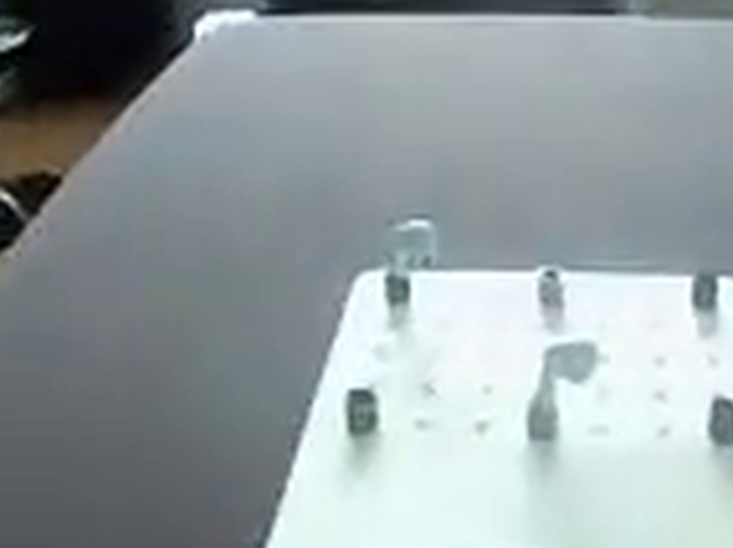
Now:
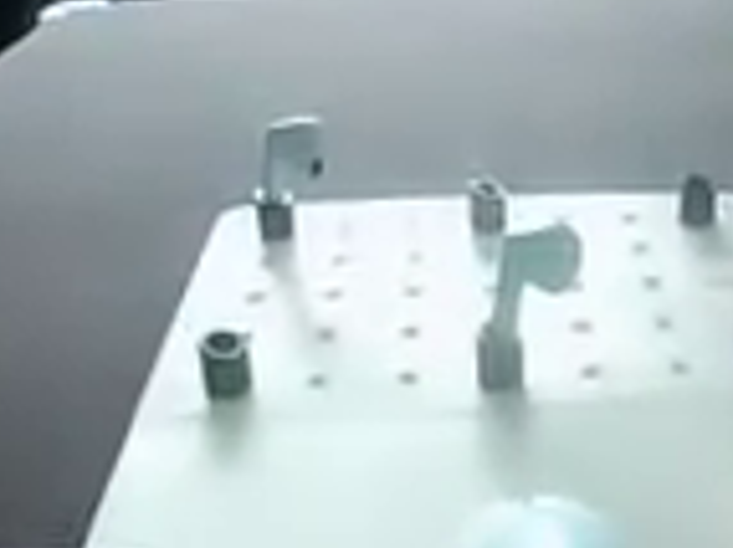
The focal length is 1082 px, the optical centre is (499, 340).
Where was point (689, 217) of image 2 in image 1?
[697, 302]
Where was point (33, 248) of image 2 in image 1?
[214, 288]
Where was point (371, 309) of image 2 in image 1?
[461, 368]
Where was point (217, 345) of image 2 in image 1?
[356, 399]
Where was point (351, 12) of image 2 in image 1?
[467, 49]
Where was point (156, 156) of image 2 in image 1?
[305, 209]
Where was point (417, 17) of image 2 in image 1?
[523, 60]
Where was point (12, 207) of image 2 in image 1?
[193, 246]
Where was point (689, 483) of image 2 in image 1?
[651, 520]
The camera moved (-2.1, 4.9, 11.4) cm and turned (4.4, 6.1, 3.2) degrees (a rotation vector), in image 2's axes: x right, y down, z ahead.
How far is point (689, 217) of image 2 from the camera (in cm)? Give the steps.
Match in image 1: (697, 302)
Lens distortion: small
Corrected for the turn = (697, 302) rotated by (-4.4, -6.1, -3.2) degrees = (580, 377)
Disparity in y = 377 - 217 = 160 px
Pixels from centre = 377 - 340 = 37 px
Depth = (focal length × move down - pixels from centre × move ahead) / disparity = (1082 × 4.9 - 37 × 11.4) / 160 = (5301.8 - 421.8) / 160 = 4880 / 160 = 30.5 cm
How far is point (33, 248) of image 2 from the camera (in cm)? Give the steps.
Match in image 1: (214, 288)
Lens distortion: too large to triangulate
Depth ≈ 31.7 cm
